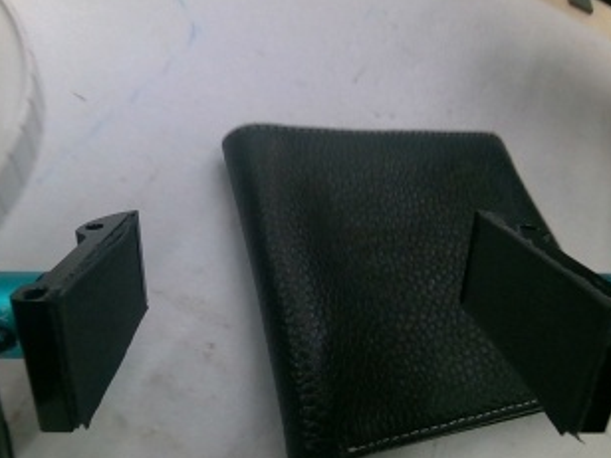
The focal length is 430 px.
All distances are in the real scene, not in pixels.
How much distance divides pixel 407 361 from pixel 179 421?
0.196 feet

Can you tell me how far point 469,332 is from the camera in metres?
0.127

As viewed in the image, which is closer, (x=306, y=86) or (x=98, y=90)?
(x=98, y=90)

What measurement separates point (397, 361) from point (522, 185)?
0.095m

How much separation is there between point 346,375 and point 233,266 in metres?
0.045

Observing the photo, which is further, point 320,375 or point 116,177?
point 116,177

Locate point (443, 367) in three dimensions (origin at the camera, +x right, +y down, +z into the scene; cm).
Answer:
(3.6, 3.7, 11.8)

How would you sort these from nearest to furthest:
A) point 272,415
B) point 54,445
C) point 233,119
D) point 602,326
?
point 602,326 → point 54,445 → point 272,415 → point 233,119

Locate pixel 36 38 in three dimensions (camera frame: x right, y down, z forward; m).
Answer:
(-0.095, -0.067, 0.144)

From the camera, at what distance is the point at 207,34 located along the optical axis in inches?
6.87

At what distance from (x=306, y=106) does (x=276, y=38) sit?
40 millimetres

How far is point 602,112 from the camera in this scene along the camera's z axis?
0.248 metres

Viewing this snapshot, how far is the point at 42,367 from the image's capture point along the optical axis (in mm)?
61

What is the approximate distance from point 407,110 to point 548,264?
127mm

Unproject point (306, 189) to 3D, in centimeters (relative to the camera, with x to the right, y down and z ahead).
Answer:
(0.0, -1.2, 13.0)

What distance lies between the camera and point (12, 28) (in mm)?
127

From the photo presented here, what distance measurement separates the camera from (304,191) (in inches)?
5.11

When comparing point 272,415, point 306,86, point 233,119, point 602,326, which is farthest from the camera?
point 306,86

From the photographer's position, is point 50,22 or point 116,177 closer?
point 116,177

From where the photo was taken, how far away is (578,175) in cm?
21.0

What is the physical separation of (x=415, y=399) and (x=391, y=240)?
0.045m

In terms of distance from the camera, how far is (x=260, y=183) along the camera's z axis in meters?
0.127

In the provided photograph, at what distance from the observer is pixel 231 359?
0.371 ft
